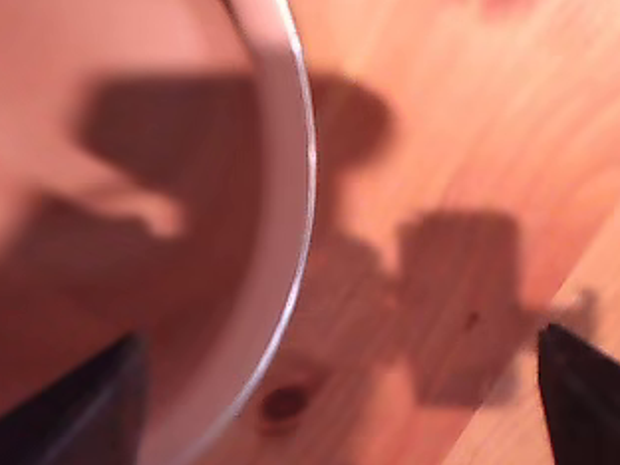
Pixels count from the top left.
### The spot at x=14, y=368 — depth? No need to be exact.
That's 0.19 meters.

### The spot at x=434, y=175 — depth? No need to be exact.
That's 0.18 meters.

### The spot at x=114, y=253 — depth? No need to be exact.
That's 0.19 meters.

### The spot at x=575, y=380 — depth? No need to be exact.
That's 0.12 meters.

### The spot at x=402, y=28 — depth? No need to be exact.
That's 0.17 meters.

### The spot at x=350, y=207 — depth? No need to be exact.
That's 0.18 meters.

